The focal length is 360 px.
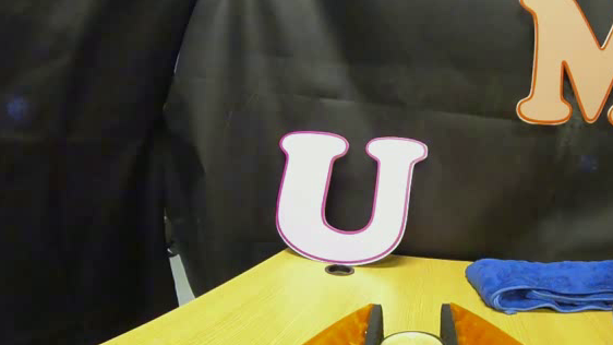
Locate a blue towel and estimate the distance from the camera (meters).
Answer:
(555, 284), 0.424 meters

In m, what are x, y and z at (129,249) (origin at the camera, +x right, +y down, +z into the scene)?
(-0.464, 0.217, 0.786)

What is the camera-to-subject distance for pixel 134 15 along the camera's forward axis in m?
0.706

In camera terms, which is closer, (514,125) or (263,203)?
(514,125)

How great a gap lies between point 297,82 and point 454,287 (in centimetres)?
56.2

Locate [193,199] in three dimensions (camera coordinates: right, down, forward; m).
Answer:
(-0.283, 0.075, 0.833)

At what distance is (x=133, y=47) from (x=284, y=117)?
0.434 meters

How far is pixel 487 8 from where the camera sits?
1.868ft

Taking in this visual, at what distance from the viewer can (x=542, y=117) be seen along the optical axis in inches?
21.35

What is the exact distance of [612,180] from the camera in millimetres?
501

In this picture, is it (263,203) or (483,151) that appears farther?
(263,203)

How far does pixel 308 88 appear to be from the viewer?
0.735 metres

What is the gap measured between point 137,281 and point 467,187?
847mm

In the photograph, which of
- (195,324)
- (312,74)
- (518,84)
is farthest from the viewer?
(312,74)

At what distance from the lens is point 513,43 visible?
22.00 inches

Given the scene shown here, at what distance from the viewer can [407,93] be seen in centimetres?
66.1

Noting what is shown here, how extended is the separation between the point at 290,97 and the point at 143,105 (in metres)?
0.374

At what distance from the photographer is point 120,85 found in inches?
28.54
